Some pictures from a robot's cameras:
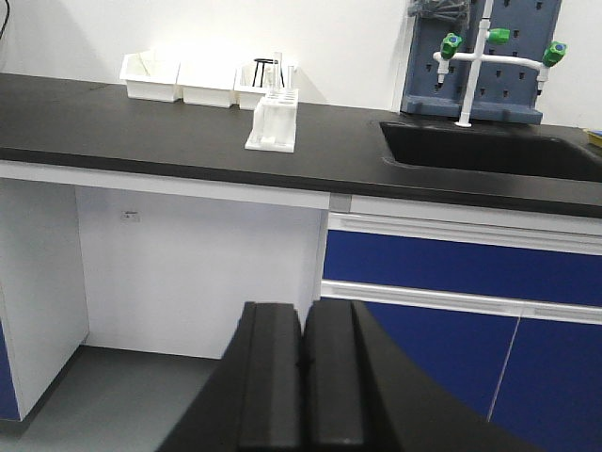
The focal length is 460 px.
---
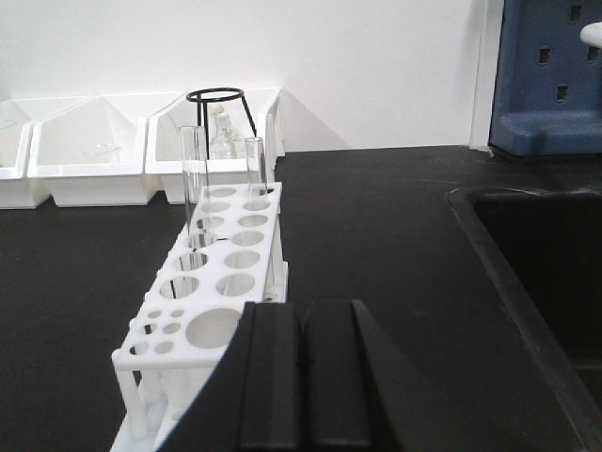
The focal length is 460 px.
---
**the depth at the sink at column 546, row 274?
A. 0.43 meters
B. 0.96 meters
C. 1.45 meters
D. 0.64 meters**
D. 0.64 meters

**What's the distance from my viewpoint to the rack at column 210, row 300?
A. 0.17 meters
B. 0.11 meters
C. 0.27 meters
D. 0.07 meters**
C. 0.27 meters

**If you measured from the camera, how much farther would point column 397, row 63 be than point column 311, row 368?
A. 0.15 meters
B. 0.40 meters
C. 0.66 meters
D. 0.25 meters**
C. 0.66 meters

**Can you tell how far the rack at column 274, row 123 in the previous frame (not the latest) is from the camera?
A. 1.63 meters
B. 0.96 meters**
B. 0.96 meters

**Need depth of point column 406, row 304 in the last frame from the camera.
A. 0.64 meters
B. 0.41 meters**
B. 0.41 meters

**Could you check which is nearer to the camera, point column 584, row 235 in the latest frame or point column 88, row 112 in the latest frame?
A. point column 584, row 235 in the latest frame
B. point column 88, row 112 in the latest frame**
A. point column 584, row 235 in the latest frame

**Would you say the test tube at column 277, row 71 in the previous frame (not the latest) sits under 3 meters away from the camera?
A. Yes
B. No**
A. Yes

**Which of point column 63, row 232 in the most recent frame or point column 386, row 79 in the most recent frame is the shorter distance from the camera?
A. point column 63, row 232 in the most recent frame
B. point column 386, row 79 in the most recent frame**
A. point column 63, row 232 in the most recent frame

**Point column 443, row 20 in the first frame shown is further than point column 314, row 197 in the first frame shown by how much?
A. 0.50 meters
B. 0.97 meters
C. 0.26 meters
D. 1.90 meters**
A. 0.50 meters

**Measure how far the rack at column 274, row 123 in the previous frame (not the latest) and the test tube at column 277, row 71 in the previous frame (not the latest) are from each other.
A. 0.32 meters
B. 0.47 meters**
B. 0.47 meters

